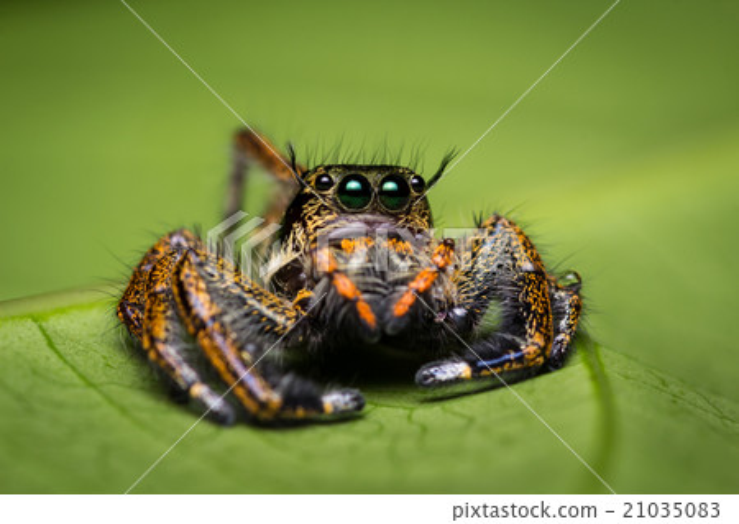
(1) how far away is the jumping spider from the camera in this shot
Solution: The jumping spider sits about 3.1 cm away.
